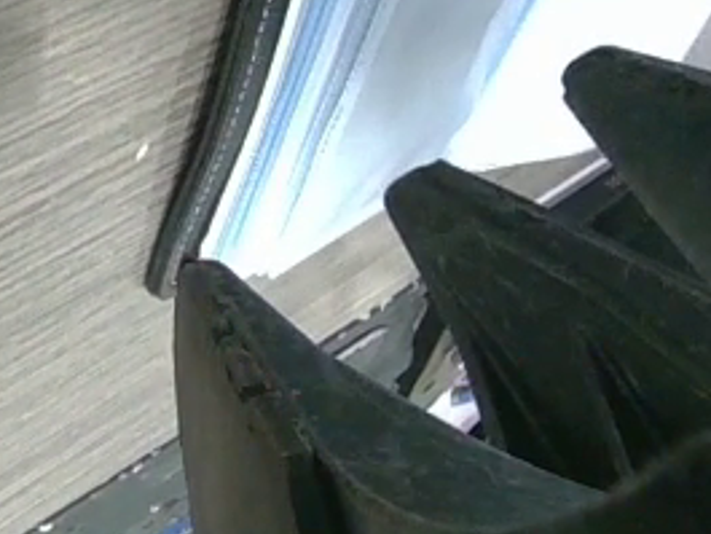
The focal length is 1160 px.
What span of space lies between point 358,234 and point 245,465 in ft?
0.683

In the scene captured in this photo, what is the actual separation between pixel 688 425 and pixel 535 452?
33 mm

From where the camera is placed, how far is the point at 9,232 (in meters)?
0.183

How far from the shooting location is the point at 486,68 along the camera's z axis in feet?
0.808

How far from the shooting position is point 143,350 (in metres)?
0.255

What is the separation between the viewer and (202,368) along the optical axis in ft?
0.376

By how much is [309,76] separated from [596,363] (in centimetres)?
6.3

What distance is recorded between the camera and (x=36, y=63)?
15.7 centimetres

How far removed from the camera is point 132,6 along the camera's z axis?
6.48 inches

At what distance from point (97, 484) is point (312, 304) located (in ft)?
0.238

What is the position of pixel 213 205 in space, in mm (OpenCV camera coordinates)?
(-26, -11, 216)

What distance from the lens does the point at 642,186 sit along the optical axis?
239 mm

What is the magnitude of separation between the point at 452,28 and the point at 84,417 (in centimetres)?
11.6

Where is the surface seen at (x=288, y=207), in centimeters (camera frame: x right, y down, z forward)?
(-1.3, -1.1, 23.0)

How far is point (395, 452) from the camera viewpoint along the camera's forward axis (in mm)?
85

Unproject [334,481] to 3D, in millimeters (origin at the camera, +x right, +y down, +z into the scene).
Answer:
(-2, 13, 76)

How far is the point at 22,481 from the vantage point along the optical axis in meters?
0.258

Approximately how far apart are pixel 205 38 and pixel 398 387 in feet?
0.826
